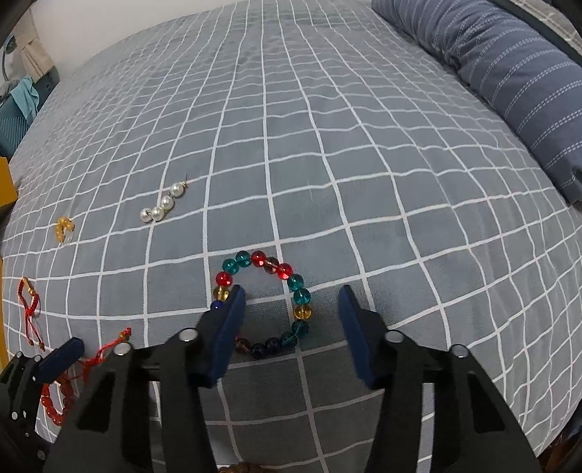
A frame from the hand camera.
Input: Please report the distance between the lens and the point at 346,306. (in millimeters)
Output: 103 mm, roughly.
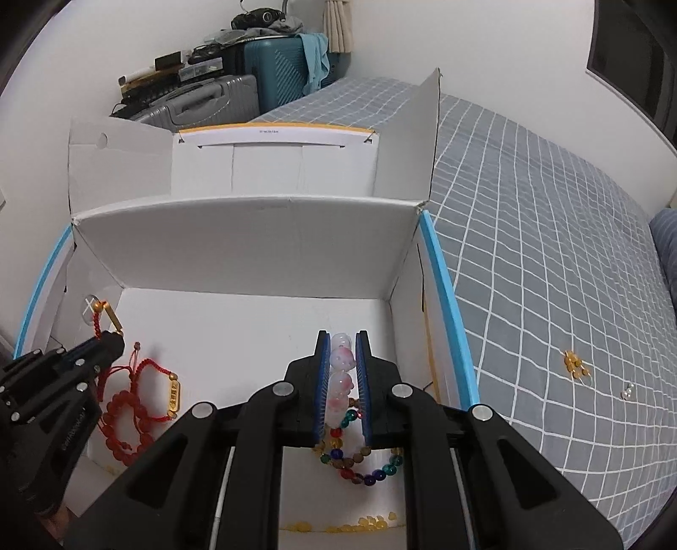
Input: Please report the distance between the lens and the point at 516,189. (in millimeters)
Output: 482 mm, roughly.
